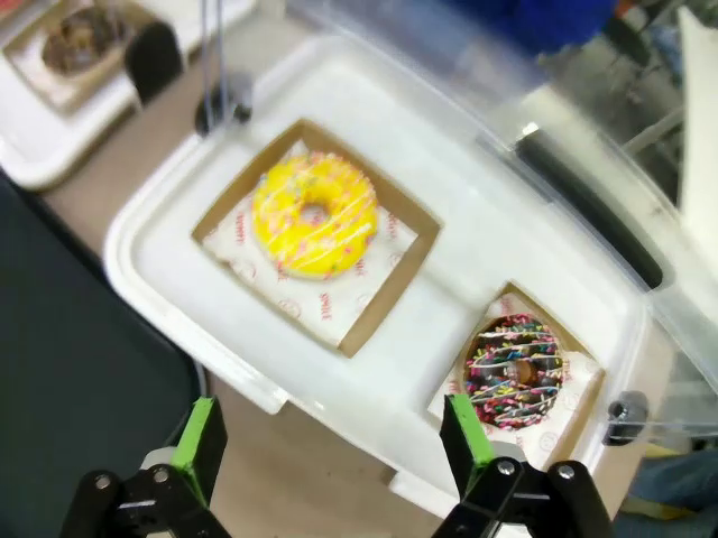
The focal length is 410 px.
(1) need width of the yellow donut at pixel x=307, y=249
[inches] Number only.
Solution: 3.5
